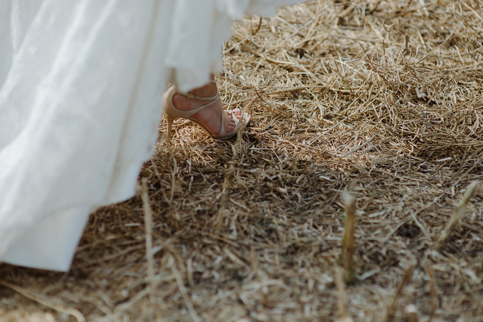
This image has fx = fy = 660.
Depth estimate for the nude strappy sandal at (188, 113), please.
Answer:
159.7 centimeters
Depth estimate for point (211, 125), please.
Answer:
162.7 centimeters
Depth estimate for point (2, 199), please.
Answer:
125.2 centimeters
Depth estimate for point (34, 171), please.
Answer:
122.2 centimeters
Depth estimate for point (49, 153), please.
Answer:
122.2 centimeters
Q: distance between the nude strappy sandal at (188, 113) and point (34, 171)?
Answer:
47.2 centimeters
